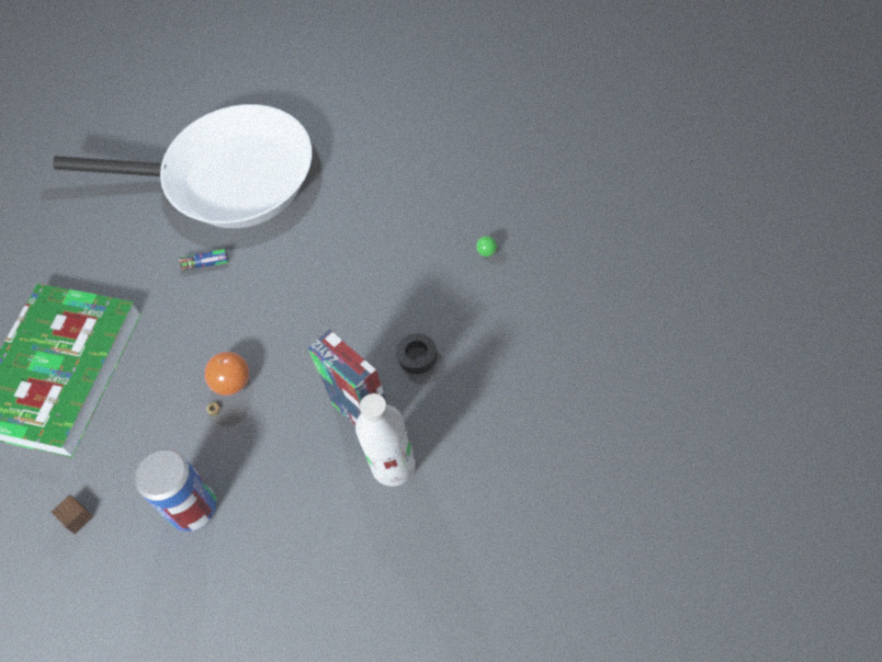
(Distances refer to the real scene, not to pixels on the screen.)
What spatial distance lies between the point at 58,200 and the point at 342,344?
665 mm

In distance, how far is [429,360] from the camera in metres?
1.302

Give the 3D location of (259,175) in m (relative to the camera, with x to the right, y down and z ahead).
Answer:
(-0.291, -0.250, 1.522)

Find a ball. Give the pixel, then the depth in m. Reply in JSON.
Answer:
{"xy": [486, 245], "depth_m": 1.381}

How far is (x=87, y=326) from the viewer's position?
1366 mm

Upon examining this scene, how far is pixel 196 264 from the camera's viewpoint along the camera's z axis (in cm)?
142.8

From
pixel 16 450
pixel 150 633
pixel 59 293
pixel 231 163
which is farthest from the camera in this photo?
pixel 231 163

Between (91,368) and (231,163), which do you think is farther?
(231,163)

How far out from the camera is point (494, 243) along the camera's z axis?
1.387 m

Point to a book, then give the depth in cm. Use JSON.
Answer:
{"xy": [60, 366], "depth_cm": 133.6}

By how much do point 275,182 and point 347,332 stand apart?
0.310m

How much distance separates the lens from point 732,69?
5.078 feet

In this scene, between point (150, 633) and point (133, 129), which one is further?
point (133, 129)

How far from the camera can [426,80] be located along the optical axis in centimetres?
159.9

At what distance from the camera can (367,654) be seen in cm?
112.9

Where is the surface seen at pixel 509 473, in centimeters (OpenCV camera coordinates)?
(8.8, 18.5, 122.8)

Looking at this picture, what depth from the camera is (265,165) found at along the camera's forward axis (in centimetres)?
153.1

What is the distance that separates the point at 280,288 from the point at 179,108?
431 mm

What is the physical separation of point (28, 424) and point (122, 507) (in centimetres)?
18.2
